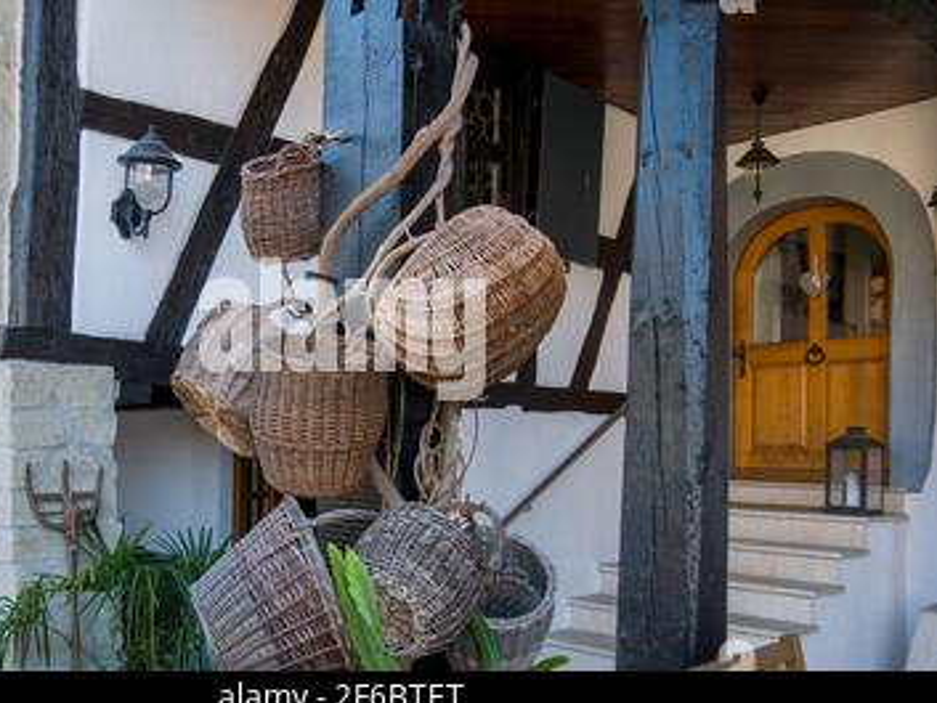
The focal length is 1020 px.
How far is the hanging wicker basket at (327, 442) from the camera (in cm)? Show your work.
Edge pixels: (250, 428), (384, 428)
True size ≈ 21.3 cm
Size in the image = 384 − 250 = 134 px
Distance from the camera = focal length × true size / size in the image = 1020 × 21.3 / 134 = 162.1 cm
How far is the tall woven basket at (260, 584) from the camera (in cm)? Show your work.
Edge pixels: (285, 497), (285, 669)
True size ≈ 24.3 cm
Size in the image = 669 − 497 = 172 px
Distance from the camera = focal length × true size / size in the image = 1020 × 24.3 / 172 = 144.1 cm
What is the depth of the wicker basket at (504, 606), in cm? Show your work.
Edge pixels: (526, 540), (461, 670)
True size ≈ 24.5 cm
Size in the image = √((526 − 461)² + (670 − 540)²) = 145 px
Distance from the camera = focal length × true size / size in the image = 1020 × 24.5 / 145 = 172.3 cm
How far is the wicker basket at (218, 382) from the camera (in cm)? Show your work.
Edge pixels: (227, 300), (230, 452)
True size ≈ 26.0 cm
Size in the image = √((230 − 227)² + (452 − 300)²) = 152 px
Distance from the camera = focal length × true size / size in the image = 1020 × 26.0 / 152 = 174.5 cm
